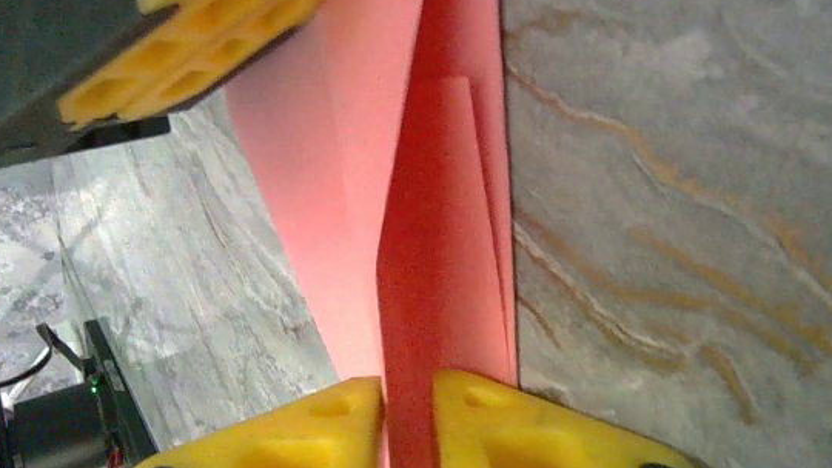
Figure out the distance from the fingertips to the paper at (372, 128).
1.8 inches in a straight line.
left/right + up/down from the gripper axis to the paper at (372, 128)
It's 0.3 inches to the left and 1.3 inches up in the gripper's frame.
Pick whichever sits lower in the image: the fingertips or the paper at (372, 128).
The fingertips are lower in the image.
